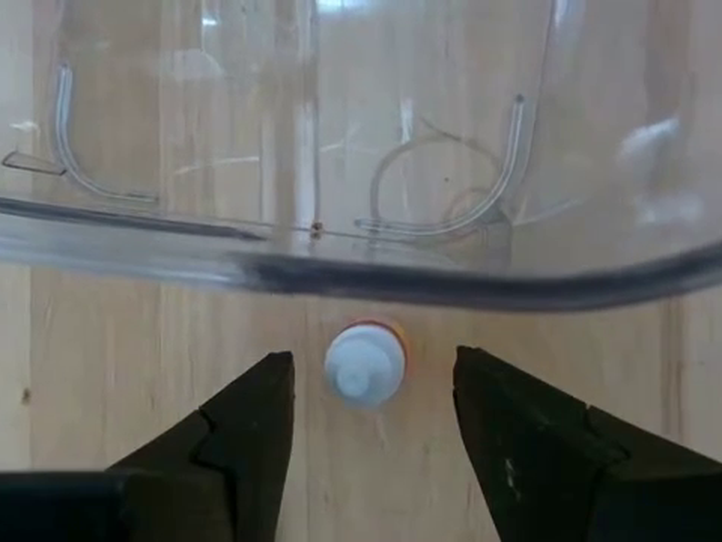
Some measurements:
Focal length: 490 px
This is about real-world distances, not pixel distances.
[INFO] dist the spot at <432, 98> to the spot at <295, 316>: 7 cm
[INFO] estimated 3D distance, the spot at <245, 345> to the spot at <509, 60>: 11 cm
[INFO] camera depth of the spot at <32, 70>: 15 cm
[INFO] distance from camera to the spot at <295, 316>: 14 cm
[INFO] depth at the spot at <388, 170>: 13 cm
